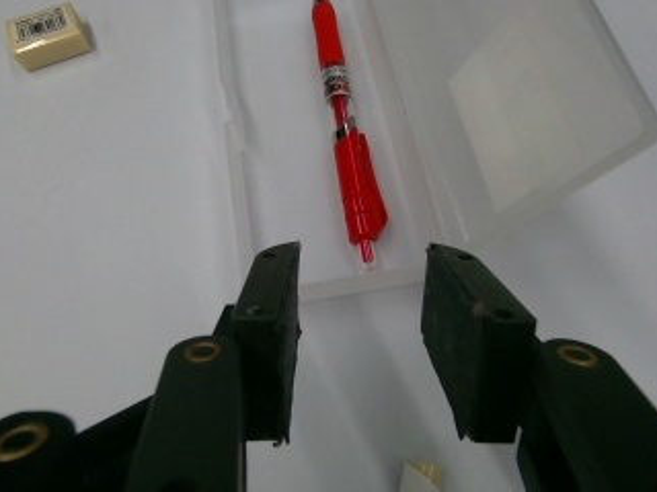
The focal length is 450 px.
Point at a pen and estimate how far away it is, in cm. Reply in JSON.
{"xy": [345, 132], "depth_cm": 18.5}
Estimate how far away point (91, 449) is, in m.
0.06
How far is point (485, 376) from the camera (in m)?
0.07
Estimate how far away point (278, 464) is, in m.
0.15
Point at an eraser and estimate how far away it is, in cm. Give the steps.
Position in the image: (46, 35)
Endpoints: (11, 48), (86, 25)
Size in the image = √((86 − 11)² + (48 − 25)²) = 78 px
Physical size ≈ 3.5 cm
Distance = focal length × physical size / size in the image = 450 × 3.5 / 78 = 20.2 cm
